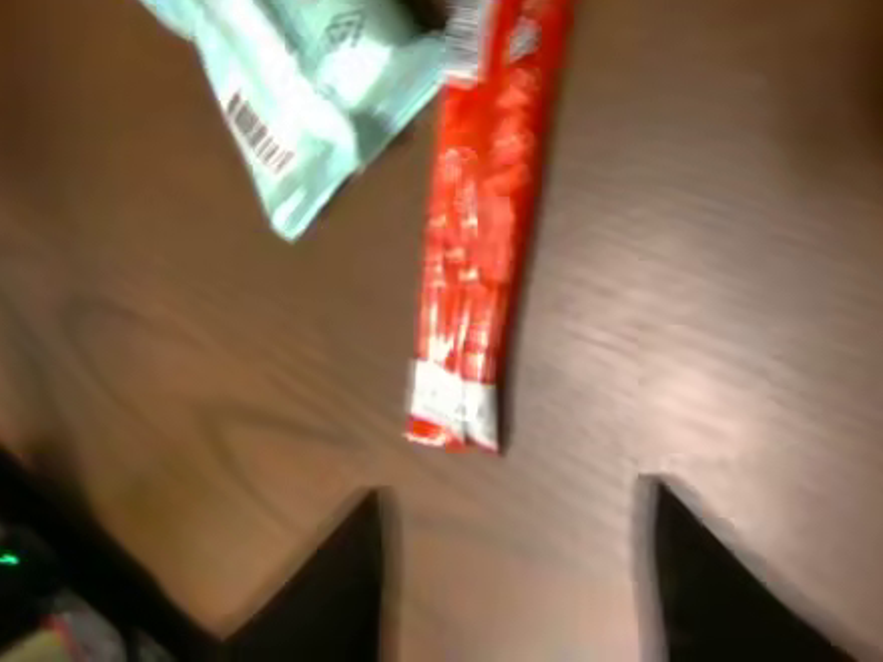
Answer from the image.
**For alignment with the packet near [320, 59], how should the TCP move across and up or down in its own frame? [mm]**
48 mm to the left; 58 mm up.

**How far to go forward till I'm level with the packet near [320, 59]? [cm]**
11 cm.

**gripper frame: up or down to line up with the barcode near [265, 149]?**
Up.

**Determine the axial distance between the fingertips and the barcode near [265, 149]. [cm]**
12 cm.

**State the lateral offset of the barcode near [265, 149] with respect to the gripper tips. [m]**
0.07 m to the left.

